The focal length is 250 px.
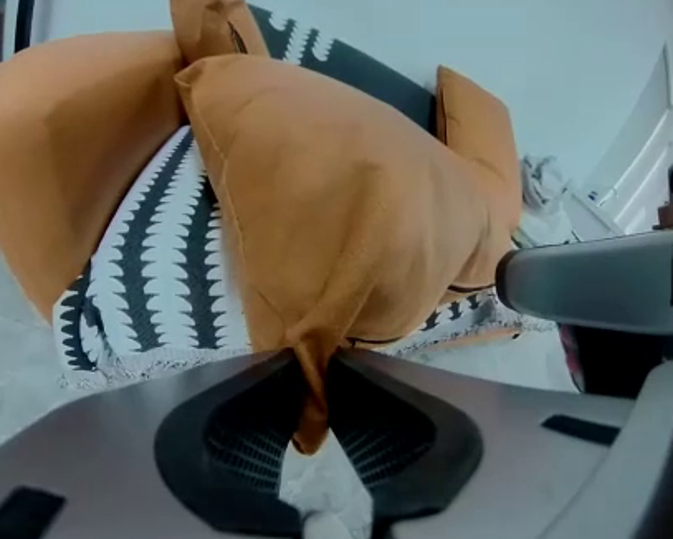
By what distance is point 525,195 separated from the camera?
0.895 metres

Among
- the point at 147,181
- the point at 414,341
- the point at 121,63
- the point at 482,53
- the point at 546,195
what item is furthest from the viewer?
the point at 546,195

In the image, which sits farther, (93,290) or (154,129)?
(154,129)

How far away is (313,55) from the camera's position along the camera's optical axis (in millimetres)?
506

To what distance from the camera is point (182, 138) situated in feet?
1.105

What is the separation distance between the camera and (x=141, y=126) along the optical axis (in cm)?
23.0

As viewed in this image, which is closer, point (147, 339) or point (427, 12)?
point (147, 339)

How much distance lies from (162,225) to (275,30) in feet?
1.914

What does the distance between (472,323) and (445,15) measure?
0.899m

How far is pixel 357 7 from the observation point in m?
0.471

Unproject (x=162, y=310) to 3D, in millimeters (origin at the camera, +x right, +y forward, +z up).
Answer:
(-177, 229, -48)

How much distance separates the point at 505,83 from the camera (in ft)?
2.396

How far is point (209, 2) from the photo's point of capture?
0.180 metres

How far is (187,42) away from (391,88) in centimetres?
60.6

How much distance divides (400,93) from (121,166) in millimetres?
772

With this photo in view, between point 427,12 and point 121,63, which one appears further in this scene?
point 427,12

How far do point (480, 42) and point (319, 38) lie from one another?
595mm

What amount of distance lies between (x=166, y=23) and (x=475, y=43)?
996 mm

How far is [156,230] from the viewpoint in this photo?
0.779 ft

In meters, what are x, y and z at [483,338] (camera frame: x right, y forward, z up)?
(0.336, 0.544, -0.166)

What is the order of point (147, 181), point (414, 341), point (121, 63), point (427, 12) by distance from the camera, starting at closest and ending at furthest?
point (121, 63), point (147, 181), point (414, 341), point (427, 12)

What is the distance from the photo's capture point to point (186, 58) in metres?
0.264

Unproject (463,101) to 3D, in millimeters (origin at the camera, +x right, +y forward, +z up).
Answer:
(414, 633, 506)
